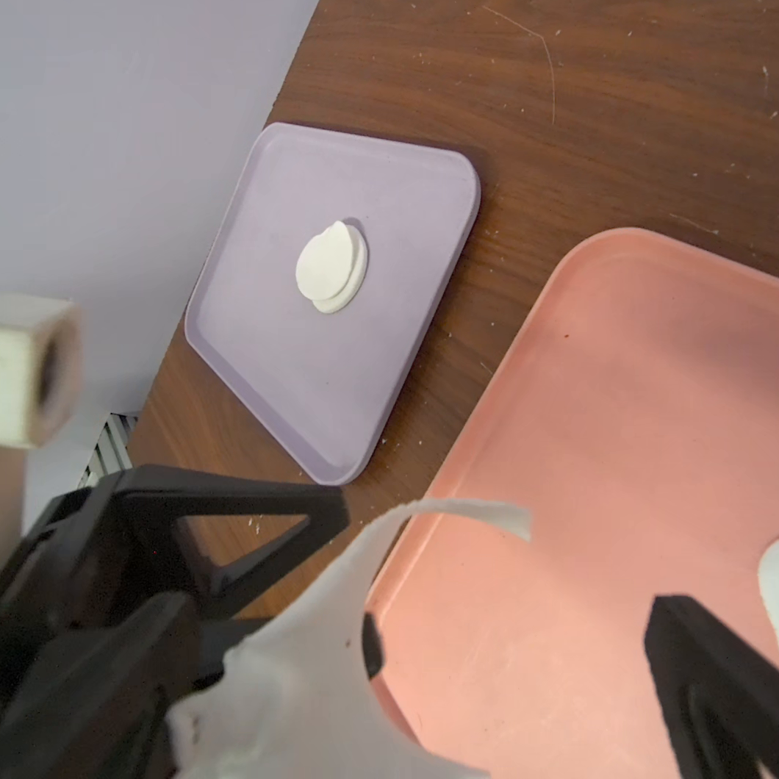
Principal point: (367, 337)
(1) What translation, in m, carries the fingertip point onto the finished wrappers? Express it along the camera axes: x right, y down, z forward.
Solution: (-0.053, -0.108, 0.290)
